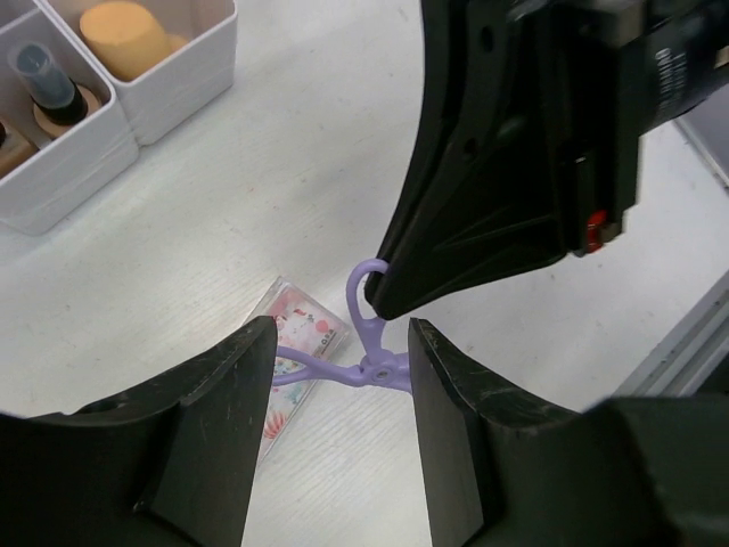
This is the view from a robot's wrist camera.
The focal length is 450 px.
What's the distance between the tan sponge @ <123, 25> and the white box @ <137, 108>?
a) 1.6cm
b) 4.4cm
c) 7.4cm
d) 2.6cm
b)
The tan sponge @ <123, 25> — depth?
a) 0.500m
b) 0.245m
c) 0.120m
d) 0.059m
b)
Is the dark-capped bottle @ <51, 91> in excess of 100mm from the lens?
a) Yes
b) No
a)
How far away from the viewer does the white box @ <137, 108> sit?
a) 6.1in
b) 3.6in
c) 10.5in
c)
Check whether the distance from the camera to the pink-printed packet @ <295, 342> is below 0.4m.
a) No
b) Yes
b)
